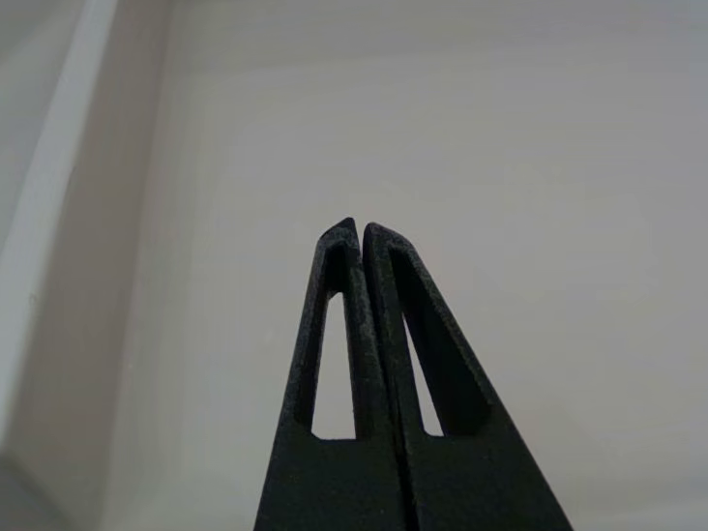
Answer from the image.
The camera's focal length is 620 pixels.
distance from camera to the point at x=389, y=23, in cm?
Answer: 35.9 cm.
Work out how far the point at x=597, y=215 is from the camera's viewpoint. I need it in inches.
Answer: 10.3 in.
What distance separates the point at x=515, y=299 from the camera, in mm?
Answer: 237 mm.
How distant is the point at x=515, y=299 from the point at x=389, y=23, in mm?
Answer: 199 mm.
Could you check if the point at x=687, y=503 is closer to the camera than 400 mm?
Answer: Yes.
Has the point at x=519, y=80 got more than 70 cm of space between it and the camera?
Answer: No.
